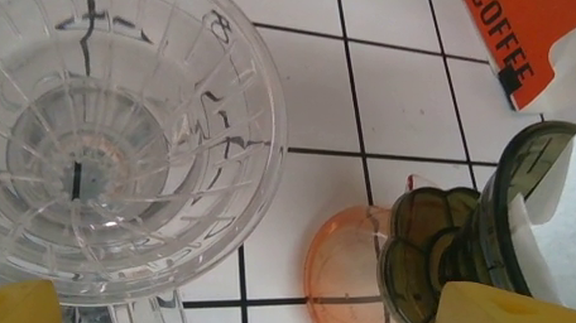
Which way should the camera turn, left or right, for the dark green dripper @ x=468, y=250 to still be visible after whatever is at the centre of the current view has left the frame? right
To separate the dark green dripper @ x=468, y=250 from the gripper, is it good advice to move the dark green dripper @ x=468, y=250 toward the camera image's right? yes
